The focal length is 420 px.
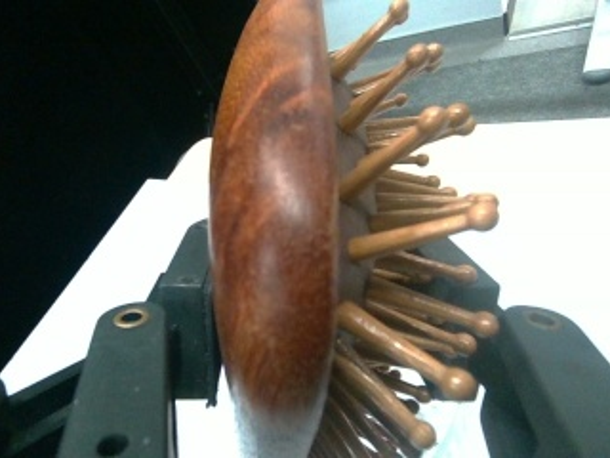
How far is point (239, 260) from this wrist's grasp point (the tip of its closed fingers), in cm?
5.3

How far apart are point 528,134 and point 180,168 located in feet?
1.236

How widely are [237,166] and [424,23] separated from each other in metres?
1.761

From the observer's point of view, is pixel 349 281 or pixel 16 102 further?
pixel 16 102

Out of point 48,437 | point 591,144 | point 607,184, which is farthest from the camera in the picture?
point 591,144

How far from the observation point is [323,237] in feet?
0.188

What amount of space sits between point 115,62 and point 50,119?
0.266 m

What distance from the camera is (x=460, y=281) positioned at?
8.1 cm

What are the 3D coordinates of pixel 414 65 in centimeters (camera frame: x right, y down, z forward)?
(1.9, -2.9, 7.5)

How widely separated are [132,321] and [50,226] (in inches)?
46.43

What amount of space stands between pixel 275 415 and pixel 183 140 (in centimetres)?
144.3

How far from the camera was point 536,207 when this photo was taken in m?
0.289

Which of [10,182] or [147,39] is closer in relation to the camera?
[10,182]

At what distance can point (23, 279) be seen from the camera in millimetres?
1017

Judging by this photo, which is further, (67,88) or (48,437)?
(67,88)

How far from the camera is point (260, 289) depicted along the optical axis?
0.058 metres

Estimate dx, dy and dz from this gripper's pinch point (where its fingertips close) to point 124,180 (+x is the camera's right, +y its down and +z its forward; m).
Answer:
(-0.553, -0.156, 1.116)

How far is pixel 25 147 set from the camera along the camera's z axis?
975 mm

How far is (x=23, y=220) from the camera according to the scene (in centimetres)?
99.5

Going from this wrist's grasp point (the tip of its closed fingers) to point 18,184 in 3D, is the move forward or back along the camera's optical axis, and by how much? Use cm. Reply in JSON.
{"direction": "forward", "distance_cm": 86.0}

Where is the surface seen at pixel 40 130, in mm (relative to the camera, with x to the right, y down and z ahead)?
(-675, -252, 1000)

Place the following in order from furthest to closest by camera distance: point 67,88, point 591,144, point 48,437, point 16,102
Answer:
point 67,88 → point 16,102 → point 591,144 → point 48,437

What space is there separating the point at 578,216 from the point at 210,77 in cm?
126.2

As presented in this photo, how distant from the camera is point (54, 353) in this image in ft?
1.232

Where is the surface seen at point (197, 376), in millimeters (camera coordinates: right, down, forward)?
(-21, 28, 78)

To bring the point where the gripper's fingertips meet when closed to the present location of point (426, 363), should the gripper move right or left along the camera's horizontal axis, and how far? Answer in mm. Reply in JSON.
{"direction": "right", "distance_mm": 20}

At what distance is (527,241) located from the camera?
274mm
